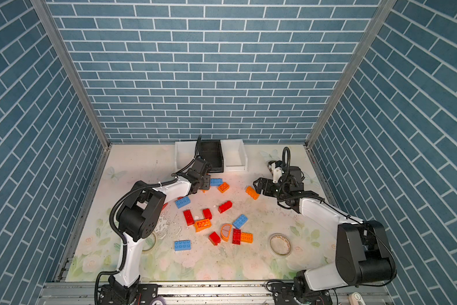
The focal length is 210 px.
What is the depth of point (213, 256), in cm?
84.3
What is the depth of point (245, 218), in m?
0.929
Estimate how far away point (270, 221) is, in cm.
94.3
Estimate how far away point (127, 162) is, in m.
1.146
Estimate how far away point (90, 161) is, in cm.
111.5
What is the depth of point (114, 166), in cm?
112.9
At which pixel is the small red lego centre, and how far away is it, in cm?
(206, 213), 93.4 cm
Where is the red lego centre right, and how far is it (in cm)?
(226, 206), 96.3 cm
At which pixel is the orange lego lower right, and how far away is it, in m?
(247, 237), 0.870 m
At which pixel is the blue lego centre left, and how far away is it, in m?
(180, 203), 0.976 m
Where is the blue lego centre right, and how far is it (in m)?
(242, 219), 0.928 m
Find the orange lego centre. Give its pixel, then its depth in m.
(200, 225), 0.895 m
